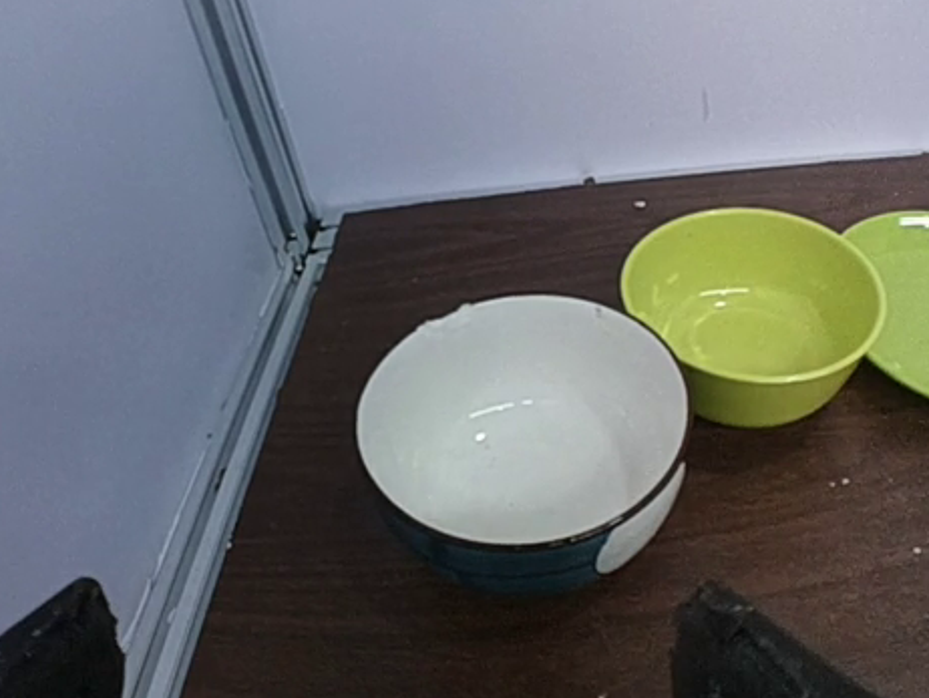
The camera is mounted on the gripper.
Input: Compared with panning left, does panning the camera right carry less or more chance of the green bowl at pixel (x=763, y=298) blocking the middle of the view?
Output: more
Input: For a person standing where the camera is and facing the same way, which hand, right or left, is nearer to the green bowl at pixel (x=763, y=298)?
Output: right
